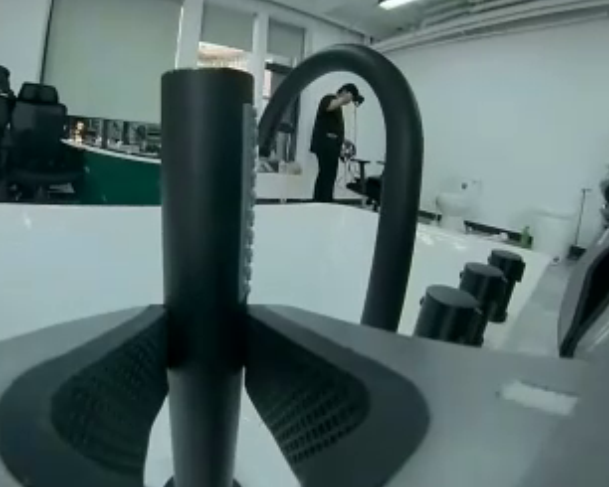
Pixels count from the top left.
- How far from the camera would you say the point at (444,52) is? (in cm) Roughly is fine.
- approximately 364 centimeters
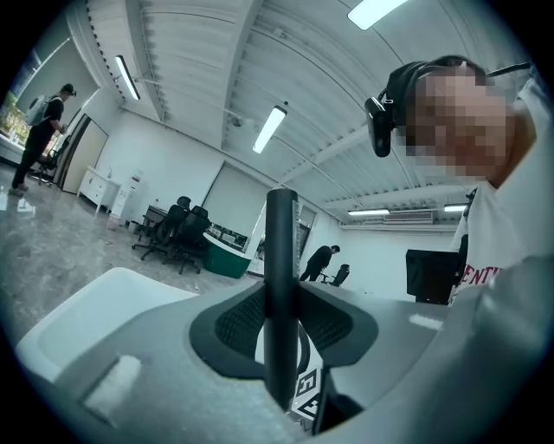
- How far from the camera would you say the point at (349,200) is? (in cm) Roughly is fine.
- approximately 328 centimeters
